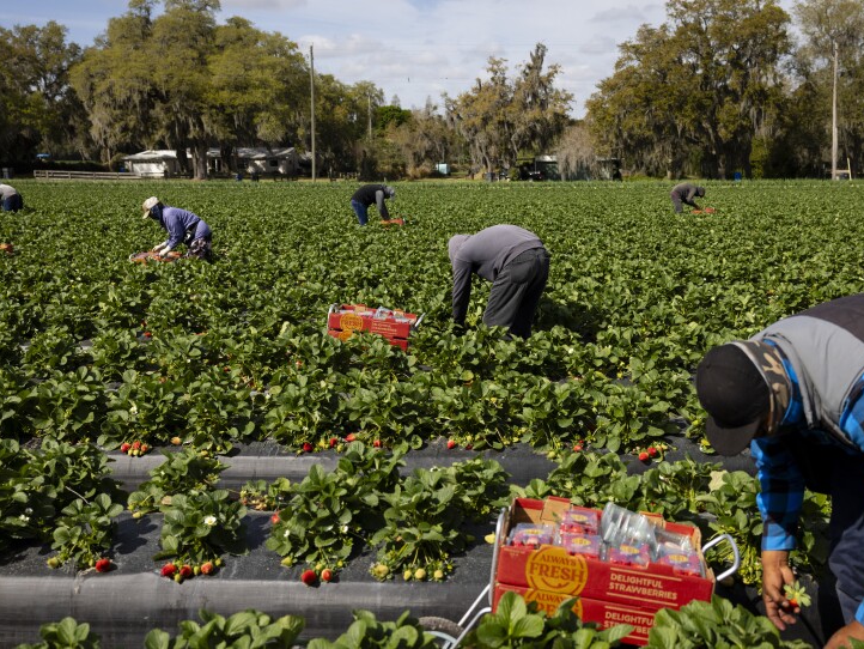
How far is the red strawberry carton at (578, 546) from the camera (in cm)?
314.5
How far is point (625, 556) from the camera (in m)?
3.109
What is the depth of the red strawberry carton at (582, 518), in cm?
339.5
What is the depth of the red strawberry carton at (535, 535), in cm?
323.0
